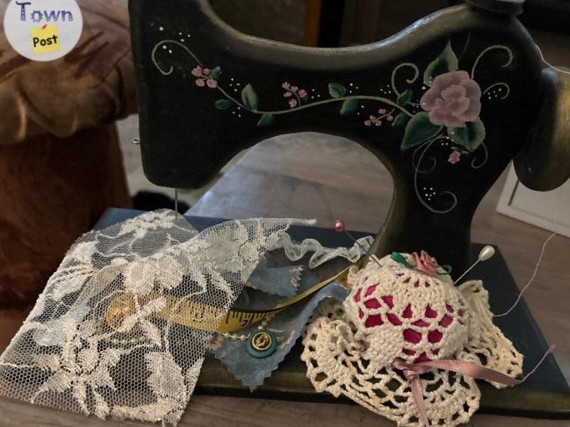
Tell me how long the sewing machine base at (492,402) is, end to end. 23.8 cm
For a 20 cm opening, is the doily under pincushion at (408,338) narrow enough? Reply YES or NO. YES
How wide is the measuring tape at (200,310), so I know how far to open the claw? 1.3 cm
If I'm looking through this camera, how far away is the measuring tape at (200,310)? 45.0 cm
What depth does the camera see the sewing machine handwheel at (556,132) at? 41.0 cm
